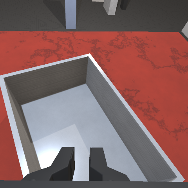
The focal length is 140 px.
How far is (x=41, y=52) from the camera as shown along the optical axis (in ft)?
1.214

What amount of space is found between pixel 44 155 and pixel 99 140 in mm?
92

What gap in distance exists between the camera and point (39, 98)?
287 millimetres

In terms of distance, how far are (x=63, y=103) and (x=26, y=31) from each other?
0.266 metres

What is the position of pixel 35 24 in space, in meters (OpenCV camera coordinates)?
(-0.629, -0.748, 1.567)

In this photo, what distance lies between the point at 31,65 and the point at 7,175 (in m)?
0.227

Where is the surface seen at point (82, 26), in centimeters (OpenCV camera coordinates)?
(-12.9, -78.6, 166.9)

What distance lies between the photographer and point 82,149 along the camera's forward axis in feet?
0.789

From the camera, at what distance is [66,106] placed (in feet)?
0.933

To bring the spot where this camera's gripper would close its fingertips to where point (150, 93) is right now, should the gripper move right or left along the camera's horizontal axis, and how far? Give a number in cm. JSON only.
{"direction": "right", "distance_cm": 14.5}

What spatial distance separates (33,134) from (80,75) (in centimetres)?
14.0

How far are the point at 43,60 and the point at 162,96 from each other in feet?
0.977

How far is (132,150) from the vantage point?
0.763 feet

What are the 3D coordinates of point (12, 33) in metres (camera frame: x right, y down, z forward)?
(-0.224, -0.167, 0.401)

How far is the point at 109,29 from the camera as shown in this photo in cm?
170.9

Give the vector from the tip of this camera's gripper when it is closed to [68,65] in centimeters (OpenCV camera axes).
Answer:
(-3.6, -10.3, 14.2)

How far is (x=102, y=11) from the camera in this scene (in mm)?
1953

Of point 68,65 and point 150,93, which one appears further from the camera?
point 150,93

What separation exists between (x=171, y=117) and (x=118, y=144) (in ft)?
0.444

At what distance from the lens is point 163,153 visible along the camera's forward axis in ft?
0.575

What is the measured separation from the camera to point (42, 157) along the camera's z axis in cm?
22.6
